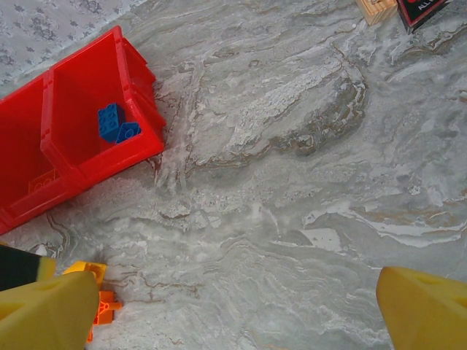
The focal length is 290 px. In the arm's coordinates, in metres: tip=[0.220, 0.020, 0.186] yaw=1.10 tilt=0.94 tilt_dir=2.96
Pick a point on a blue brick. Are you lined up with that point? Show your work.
Blue brick: pixel (112, 114)
Going straight down, the gripper lands at: (313, 297)
Error right in the picture ≈ -0.233 m
Error up in the picture ≈ 0.237 m
Picture right, in the arm's axes = (cos(yaw), sin(yaw)) = (cos(1.10), sin(1.10)) = (0.454, 0.891)
Picture up, in the arm's axes = (-sin(yaw), cos(yaw)) = (-0.891, 0.454)
Move = error right × picture right + error up × picture up = -0.233 × (0.454, 0.891) + 0.237 × (-0.891, 0.454) = (-0.317, -0.100) m
Goal = tip + move = (0.220, 0.020) + (-0.317, -0.100) = (-0.097, -0.080) m
Distance to move = √((-0.317)² + (-0.100)²) = 0.332 m
Lined up (within 0.02 m)? 0.332 ≥ 0.02, so no
